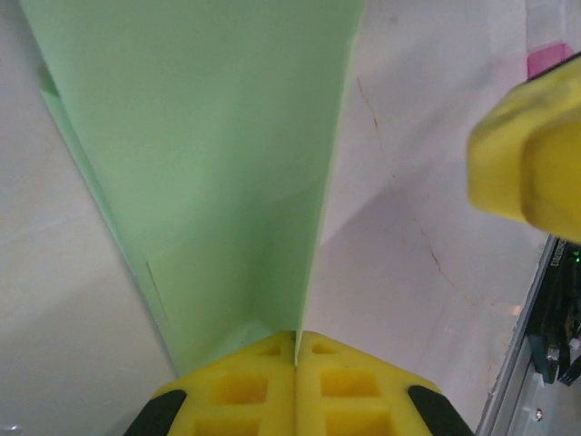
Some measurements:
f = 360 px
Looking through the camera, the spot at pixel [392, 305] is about 14.8 centimetres away.
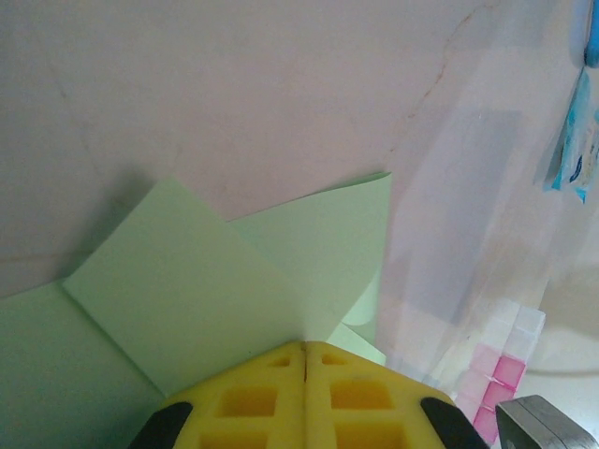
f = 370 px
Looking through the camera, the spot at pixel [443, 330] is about 19.0 centimetres away.
